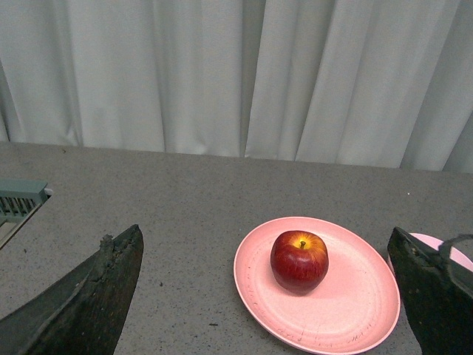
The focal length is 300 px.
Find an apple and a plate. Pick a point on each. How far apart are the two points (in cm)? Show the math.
Apple: at (299, 255), depth ~ 37.6 cm
Plate: at (349, 314), depth ~ 38.5 cm
Gap across the image ~ 10.5 cm
Depth gap = 38.5 - 37.6 = 0.9 cm
Distance = sqrt(gap across the image**2 + depth gap**2) = sqrt(10.5**2 + 0.9**2) = 10.5 cm
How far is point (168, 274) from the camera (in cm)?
42.9
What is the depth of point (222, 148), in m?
0.724
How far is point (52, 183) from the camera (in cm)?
60.1
